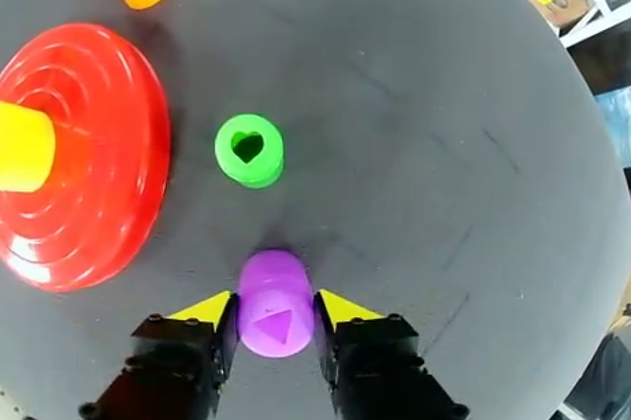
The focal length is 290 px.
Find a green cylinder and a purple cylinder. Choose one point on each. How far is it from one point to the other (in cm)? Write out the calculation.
Green cylinder: pixel (247, 138), depth: about 9.9 cm
Purple cylinder: pixel (274, 316), depth: about 9.6 cm
Difference in the image plane: about 6.4 cm
Depth difference = 9.9 - 9.6 = 0.3 cm
Distance = sqrt(difference in the image plane^2 + depth difference^2) = sqrt(6.4^2 + 0.3^2) = 6.4 cm
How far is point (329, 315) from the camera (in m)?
0.09
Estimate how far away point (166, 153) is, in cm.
14.5
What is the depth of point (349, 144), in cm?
15.1
